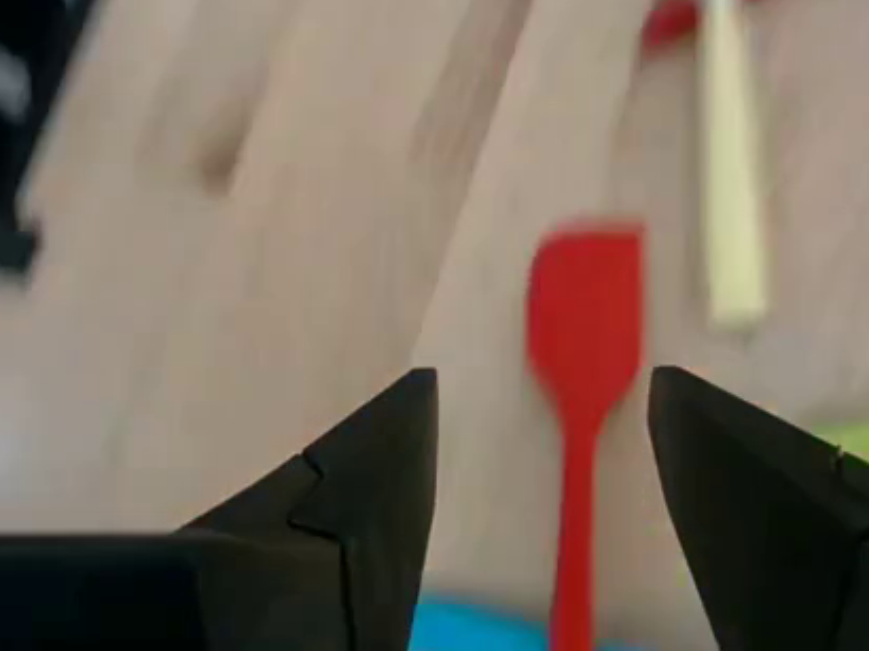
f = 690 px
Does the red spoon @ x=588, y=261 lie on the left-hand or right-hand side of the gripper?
Right.

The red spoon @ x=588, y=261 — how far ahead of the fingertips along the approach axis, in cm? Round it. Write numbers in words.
Thirteen centimetres.

